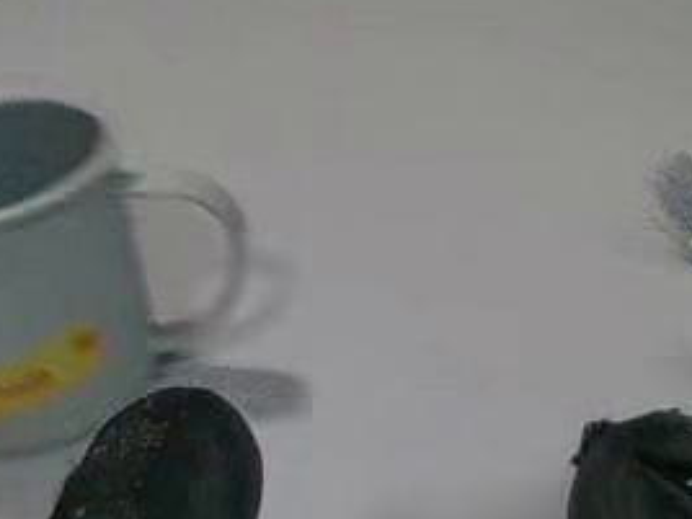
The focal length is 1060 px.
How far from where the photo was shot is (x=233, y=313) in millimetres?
340

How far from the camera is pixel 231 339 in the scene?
1.076 ft

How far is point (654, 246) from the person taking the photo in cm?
34.8

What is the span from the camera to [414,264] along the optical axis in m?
0.35

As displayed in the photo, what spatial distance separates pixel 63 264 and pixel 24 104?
0.216ft

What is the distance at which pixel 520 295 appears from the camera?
0.33 m

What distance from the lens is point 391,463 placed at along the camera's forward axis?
0.908 feet

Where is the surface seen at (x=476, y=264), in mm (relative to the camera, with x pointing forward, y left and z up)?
(349, -43, -3)

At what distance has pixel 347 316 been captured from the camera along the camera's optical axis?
13.13 inches

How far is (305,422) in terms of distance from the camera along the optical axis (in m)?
0.29

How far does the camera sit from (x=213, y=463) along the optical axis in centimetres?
8.5

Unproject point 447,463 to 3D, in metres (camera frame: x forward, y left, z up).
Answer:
(0.275, -0.027, -0.055)

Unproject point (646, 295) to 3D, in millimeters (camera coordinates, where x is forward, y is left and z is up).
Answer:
(327, -94, -12)

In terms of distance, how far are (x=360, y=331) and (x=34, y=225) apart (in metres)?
0.11
